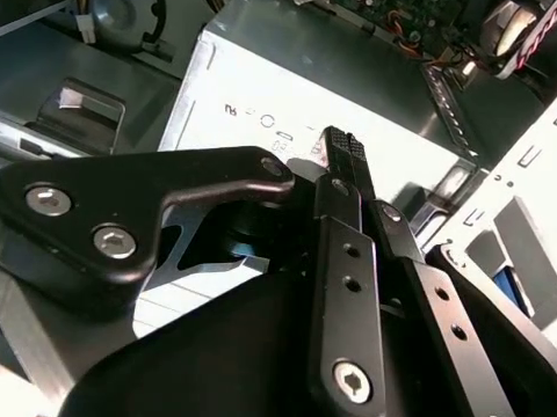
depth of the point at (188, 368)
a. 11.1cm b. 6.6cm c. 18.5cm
b. 6.6cm
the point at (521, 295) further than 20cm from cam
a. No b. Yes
b. Yes
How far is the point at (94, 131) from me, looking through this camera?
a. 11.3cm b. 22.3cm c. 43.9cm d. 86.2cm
b. 22.3cm
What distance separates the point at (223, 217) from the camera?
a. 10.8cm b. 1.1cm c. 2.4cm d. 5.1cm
a. 10.8cm
